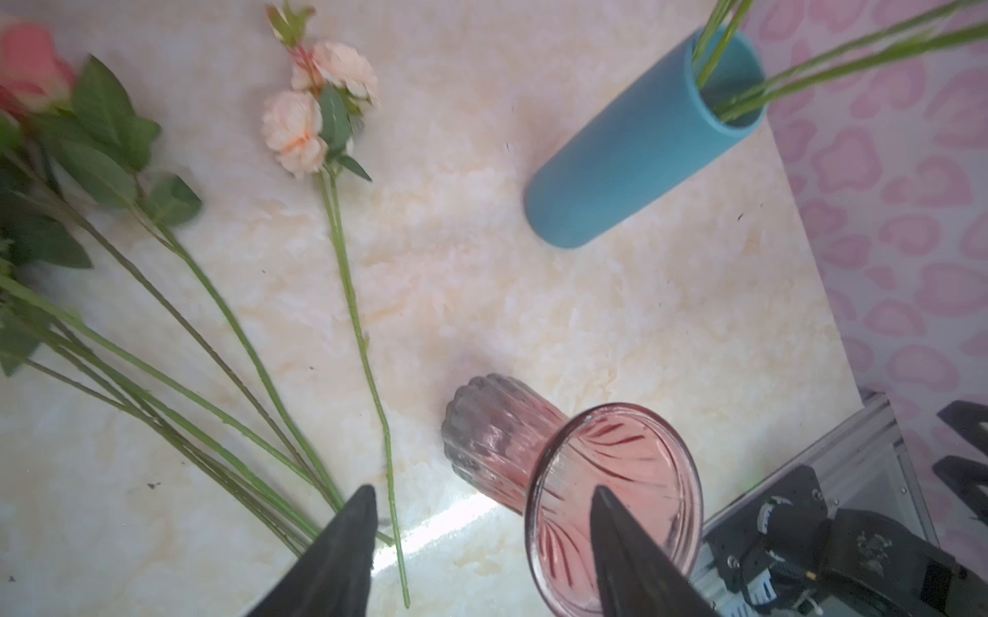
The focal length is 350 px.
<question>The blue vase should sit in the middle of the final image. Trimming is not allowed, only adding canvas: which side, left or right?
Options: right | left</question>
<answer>right</answer>
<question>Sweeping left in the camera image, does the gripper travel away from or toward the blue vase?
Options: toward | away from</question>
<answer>away from</answer>
